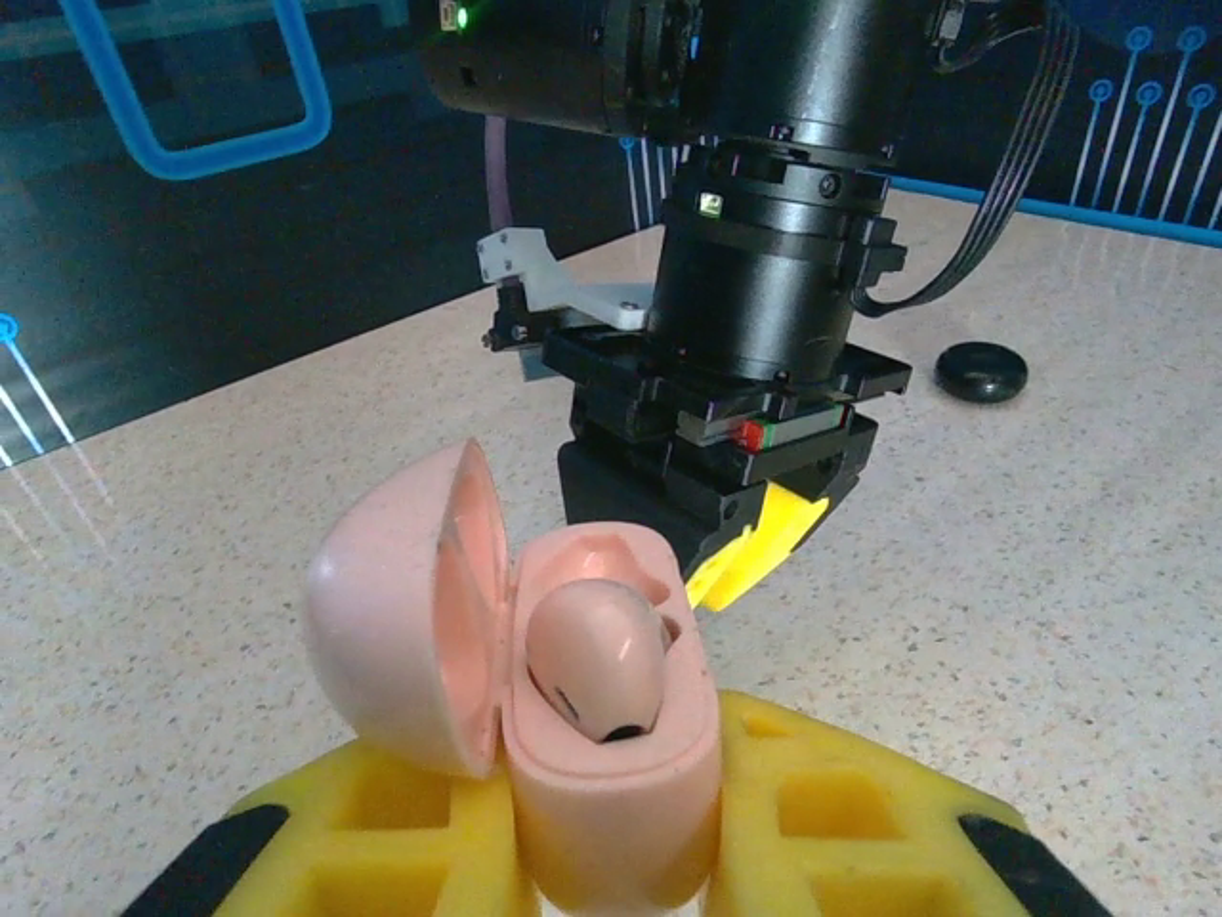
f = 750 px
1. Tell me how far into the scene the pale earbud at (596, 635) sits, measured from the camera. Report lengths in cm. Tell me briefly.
Close to 6.5 centimeters.
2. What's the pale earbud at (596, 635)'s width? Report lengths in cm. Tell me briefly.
1.3 centimeters, roughly.
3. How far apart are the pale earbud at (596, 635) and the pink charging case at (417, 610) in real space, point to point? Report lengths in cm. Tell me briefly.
Best guess: 1.6 centimeters.
